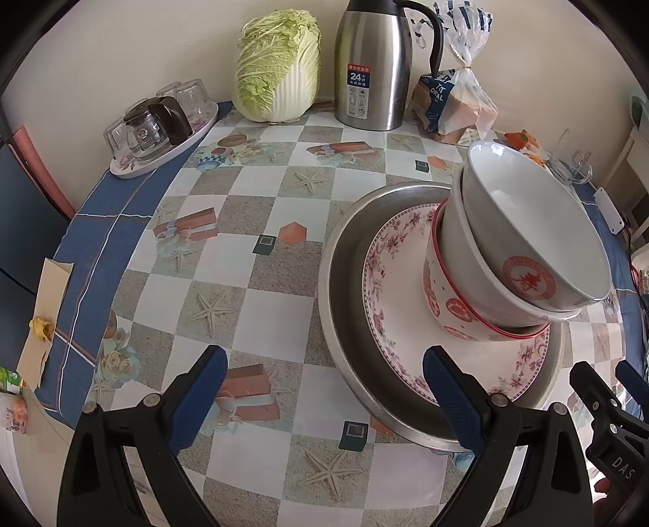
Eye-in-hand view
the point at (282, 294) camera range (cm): 22.6
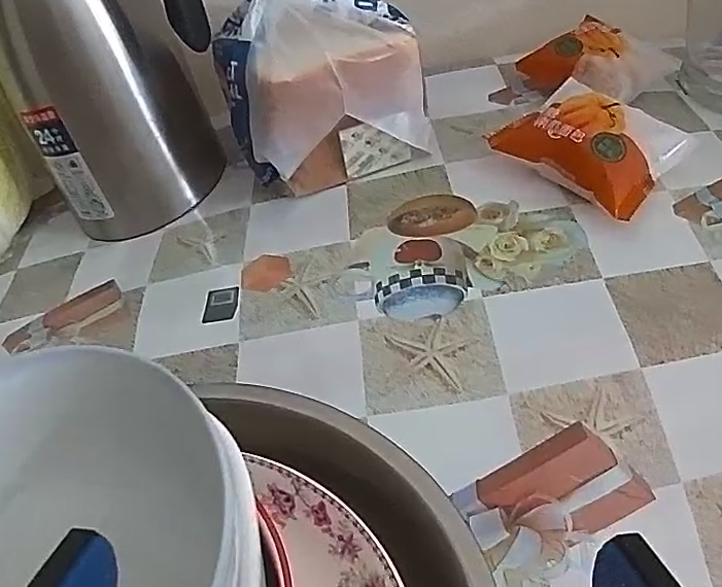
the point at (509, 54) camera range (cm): 49.8
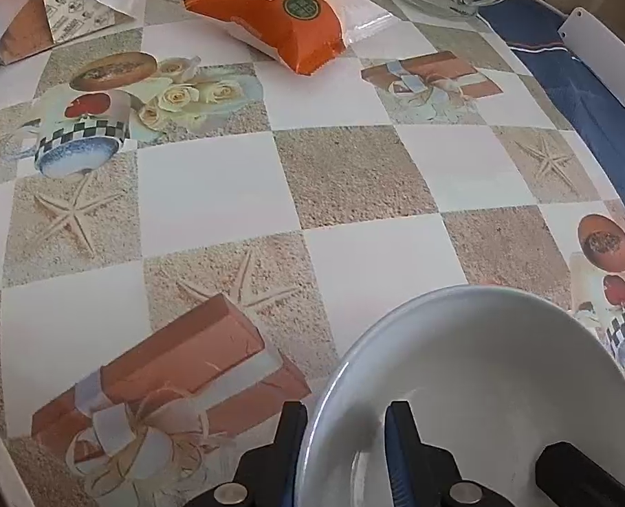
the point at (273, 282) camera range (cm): 15.9
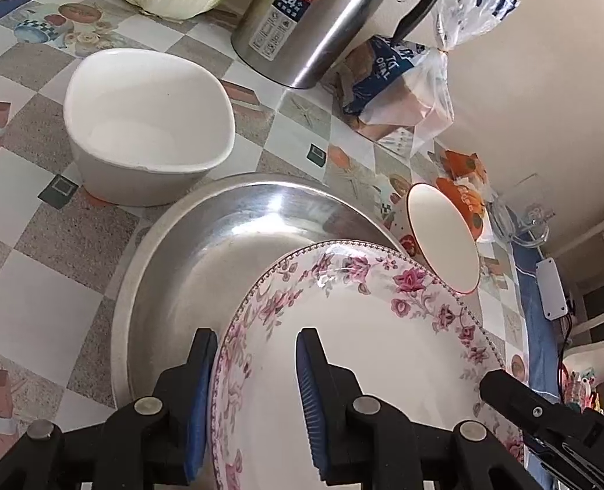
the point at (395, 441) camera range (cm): 6.8
